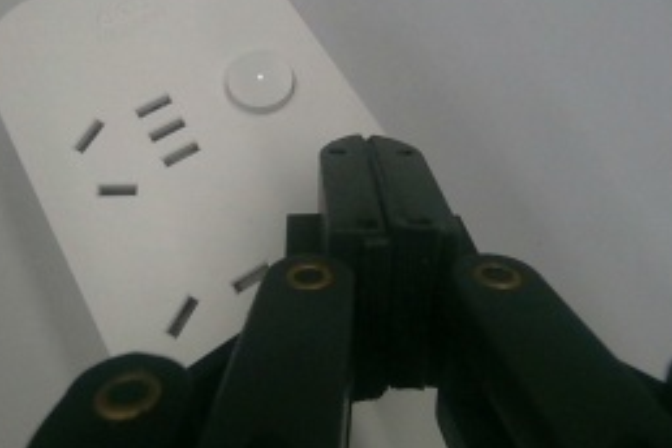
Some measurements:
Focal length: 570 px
> how far between the round button seen at (259,84) and the strip seen at (147,160)
Use cm. No need to be exact.
3 cm
> What depth would a depth sensor at the camera report for the strip, in cm? No need to be exact.
11 cm
